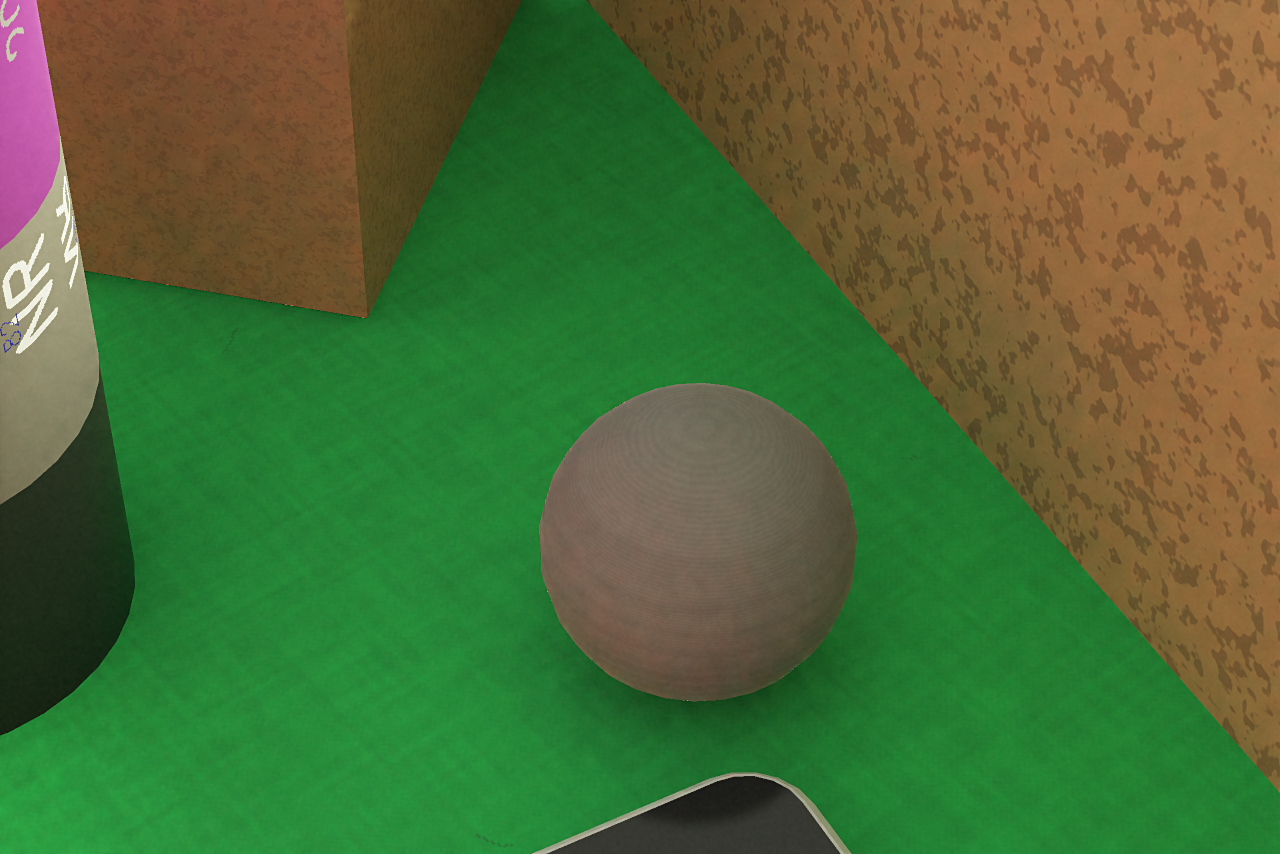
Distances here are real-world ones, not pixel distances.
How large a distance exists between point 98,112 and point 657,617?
0.131 meters

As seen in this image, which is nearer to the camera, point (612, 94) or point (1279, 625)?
point (1279, 625)

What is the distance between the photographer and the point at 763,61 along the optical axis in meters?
0.408

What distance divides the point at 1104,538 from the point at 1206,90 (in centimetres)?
7.9

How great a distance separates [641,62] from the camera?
455 mm

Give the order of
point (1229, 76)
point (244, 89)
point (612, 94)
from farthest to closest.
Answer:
point (612, 94) > point (244, 89) > point (1229, 76)

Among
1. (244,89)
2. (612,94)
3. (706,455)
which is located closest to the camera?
(706,455)

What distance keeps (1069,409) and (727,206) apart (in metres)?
0.092

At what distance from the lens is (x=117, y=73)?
0.378m

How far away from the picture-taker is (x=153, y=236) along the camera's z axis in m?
0.399

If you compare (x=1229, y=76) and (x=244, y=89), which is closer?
(x=1229, y=76)

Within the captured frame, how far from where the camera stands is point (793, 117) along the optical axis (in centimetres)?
40.5

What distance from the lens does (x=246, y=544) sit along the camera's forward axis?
36.4 cm

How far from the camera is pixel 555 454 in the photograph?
1.243ft

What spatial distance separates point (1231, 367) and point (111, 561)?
0.152 m

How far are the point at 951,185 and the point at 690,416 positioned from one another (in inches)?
2.60

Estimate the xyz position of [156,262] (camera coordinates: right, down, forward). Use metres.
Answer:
(-0.078, -0.027, 0.403)

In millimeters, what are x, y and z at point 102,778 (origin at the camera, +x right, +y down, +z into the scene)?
(-72, 47, 332)

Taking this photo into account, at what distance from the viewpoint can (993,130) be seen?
0.348 m

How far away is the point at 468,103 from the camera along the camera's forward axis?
44.1 cm

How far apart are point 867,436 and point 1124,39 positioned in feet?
0.296

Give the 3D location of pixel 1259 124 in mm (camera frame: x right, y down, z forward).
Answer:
(73, -36, 293)

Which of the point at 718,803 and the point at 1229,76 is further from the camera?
the point at 718,803
